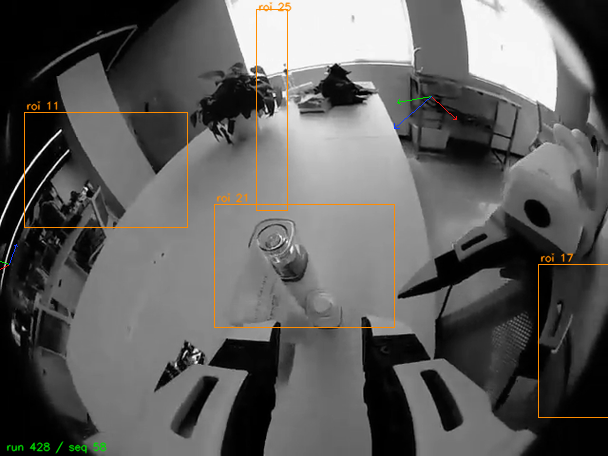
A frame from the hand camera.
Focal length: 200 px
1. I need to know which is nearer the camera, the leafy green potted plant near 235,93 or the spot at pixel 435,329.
The spot at pixel 435,329 is nearer.
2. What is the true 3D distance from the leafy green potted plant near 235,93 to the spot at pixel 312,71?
~1521 mm
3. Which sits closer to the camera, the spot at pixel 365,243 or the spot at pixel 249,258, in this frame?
The spot at pixel 249,258 is in front.
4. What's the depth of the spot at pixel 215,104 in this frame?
Close to 627 mm.
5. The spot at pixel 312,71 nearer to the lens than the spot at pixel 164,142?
yes
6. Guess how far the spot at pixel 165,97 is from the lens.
That's 1807 mm.
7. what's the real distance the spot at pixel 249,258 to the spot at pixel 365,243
My estimate is 249 mm.
